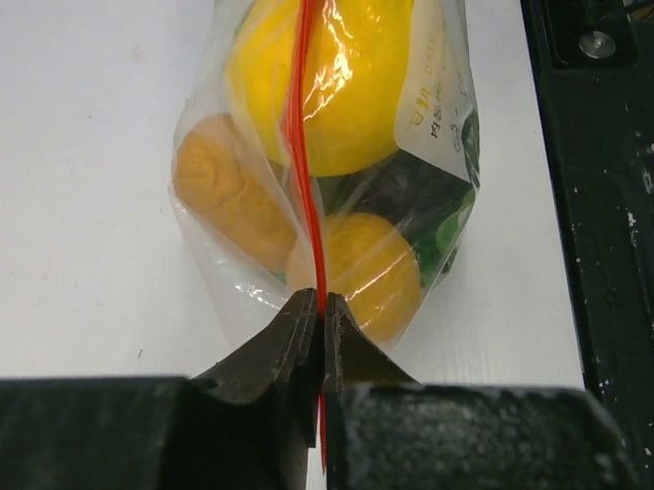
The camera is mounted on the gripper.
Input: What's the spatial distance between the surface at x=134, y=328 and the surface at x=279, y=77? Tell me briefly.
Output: Looks like 23.9 cm.
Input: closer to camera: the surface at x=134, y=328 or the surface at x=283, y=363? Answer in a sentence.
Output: It looks like the surface at x=283, y=363 is nearer.
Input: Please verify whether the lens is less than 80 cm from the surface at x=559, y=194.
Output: Yep
